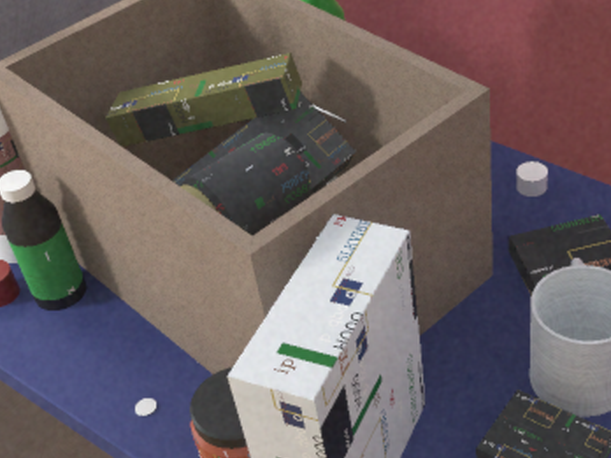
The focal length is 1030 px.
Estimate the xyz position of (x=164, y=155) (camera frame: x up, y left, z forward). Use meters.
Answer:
(0.080, 0.152, 1.143)

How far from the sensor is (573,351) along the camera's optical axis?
2.646ft

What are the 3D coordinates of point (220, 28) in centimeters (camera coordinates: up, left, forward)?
(21.4, 9.0, 111.6)

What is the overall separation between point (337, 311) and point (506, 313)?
30.3cm

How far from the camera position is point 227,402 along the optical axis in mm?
788

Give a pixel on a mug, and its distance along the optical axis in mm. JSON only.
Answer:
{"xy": [583, 316], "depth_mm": 897}

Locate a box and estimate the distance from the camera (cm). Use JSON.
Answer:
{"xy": [566, 244], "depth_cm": 97.9}

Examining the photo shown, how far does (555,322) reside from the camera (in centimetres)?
89.8

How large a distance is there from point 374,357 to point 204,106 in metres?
0.337

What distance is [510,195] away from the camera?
1.078 metres

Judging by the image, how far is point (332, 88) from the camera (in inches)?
39.72

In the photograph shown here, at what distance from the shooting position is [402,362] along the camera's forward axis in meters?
0.806

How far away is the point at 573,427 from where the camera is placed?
2.684 ft

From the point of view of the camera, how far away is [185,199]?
0.793 meters
